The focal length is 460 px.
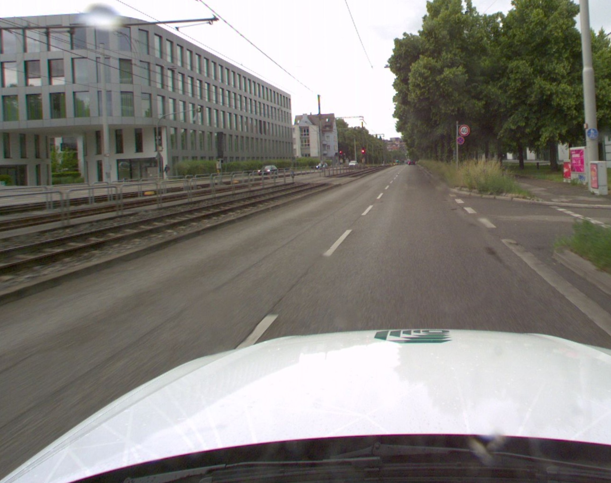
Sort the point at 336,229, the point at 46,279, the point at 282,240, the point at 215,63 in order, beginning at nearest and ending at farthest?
the point at 46,279 < the point at 282,240 < the point at 336,229 < the point at 215,63

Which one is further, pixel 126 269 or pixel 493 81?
pixel 493 81

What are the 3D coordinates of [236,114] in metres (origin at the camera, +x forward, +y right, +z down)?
(78.31, -11.03, -20.98)

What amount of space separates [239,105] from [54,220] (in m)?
68.6

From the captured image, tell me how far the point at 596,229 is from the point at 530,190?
12.4 metres

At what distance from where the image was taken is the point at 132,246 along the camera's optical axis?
33.9 feet

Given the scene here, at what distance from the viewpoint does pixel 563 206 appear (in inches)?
518

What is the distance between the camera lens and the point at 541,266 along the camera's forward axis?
19.6 ft

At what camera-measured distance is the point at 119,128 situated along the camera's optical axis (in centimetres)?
5767

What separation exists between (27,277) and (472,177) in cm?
1533

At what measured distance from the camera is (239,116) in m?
80.7

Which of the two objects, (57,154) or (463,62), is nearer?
(463,62)

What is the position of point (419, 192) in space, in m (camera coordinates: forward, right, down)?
(21.15, 5.43, -2.22)

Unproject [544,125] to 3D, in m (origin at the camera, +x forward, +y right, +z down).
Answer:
(25.34, 14.71, -6.81)

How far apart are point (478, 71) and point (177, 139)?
138 feet

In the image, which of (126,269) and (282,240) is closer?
(126,269)

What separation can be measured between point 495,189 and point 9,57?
54841 millimetres

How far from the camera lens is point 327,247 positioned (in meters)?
8.45

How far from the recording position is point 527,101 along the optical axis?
25655 millimetres

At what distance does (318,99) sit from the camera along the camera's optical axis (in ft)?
202

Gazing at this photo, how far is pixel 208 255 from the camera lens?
847 centimetres

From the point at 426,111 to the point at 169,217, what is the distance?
1039 inches

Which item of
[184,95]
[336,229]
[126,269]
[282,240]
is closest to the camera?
[126,269]
